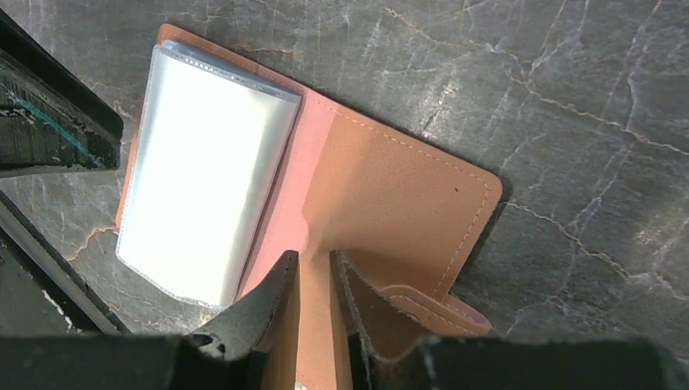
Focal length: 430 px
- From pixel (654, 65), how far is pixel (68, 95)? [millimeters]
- 201 mm
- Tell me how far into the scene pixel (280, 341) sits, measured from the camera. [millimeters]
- 77 mm
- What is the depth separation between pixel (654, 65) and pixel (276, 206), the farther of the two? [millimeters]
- 57 mm
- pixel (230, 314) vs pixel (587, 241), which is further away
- Pixel (587, 241)
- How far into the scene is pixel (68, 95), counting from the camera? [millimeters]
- 173 mm
